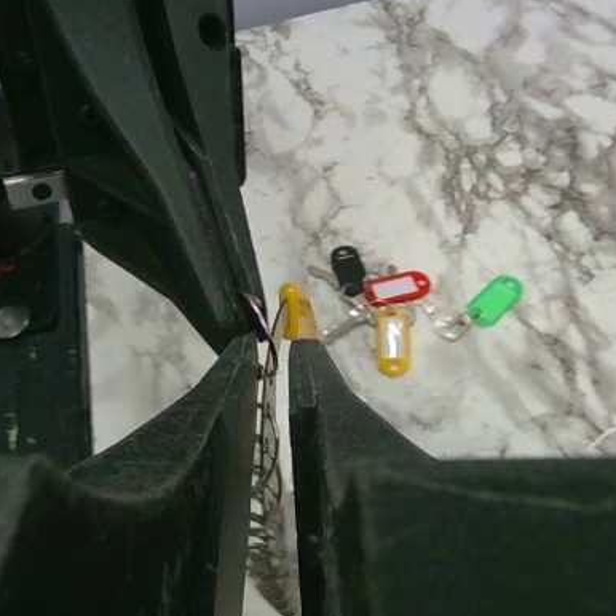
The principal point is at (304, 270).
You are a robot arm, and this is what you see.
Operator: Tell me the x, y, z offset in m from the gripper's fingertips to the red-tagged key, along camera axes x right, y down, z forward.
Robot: 0.081, -0.008, 0.296
